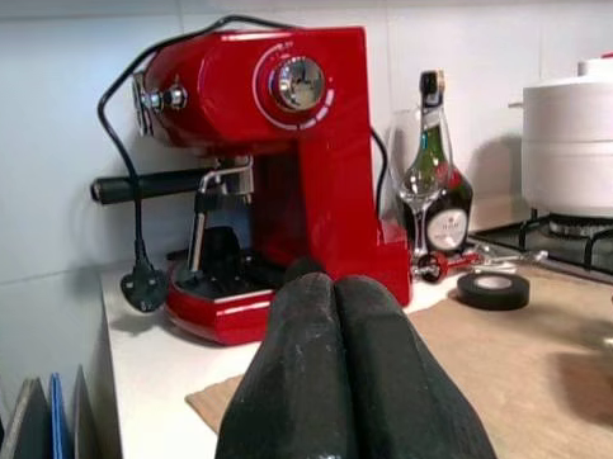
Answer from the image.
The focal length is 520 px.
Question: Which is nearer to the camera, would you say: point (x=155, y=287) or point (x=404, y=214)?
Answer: Point (x=155, y=287).

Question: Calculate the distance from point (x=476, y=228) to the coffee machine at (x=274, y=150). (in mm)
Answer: 478 mm.

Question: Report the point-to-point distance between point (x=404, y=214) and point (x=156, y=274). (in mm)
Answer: 339 mm.

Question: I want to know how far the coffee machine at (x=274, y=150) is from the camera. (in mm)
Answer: 500 mm.

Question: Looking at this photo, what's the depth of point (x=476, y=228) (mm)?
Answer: 857 mm.

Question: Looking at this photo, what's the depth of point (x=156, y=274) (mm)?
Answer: 520 mm.

